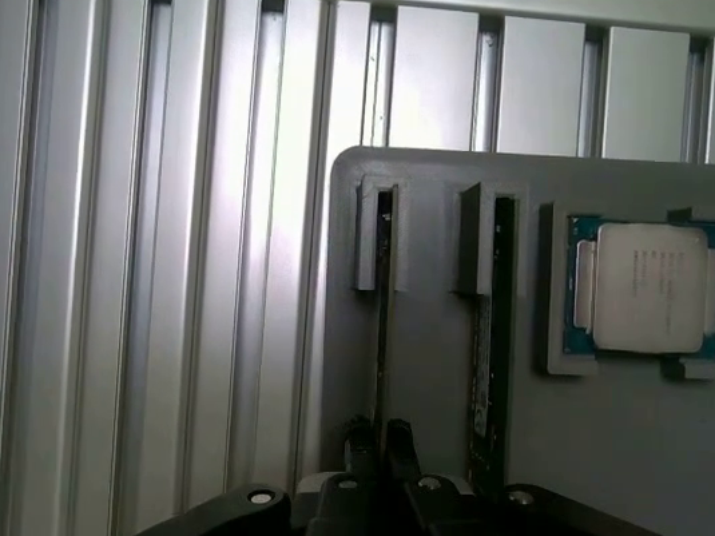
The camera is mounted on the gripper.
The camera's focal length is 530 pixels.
Input: Where along the depth axis is the holder near (628, 467), counting from the camera?
(a) 186 millimetres
(b) 321 millimetres
Output: a
Input: What is the Euclidean distance between the point at (275, 167) and the holder near (628, 467)?
(a) 164 millimetres
(b) 89 millimetres
Output: a
Input: What's the depth of the point at (70, 74) in this frame?
(a) 40 millimetres
(b) 85 millimetres
(c) 183 millimetres
(d) 18 millimetres
Output: c
Input: What depth does the camera see the point at (329, 86) at?
(a) 190 millimetres
(b) 95 millimetres
Output: a
Input: The point at (275, 167) — depth?
(a) 402 millimetres
(b) 188 millimetres
(c) 41 millimetres
(d) 88 millimetres
Output: b
Input: Depth-wise, the point at (364, 495) or the point at (686, 286): which comes first?
(a) the point at (364, 495)
(b) the point at (686, 286)
Output: a
Input: Estimate the real-world distance between the point at (342, 142) and the point at (167, 437).
(a) 60 millimetres
(b) 122 millimetres
Output: b
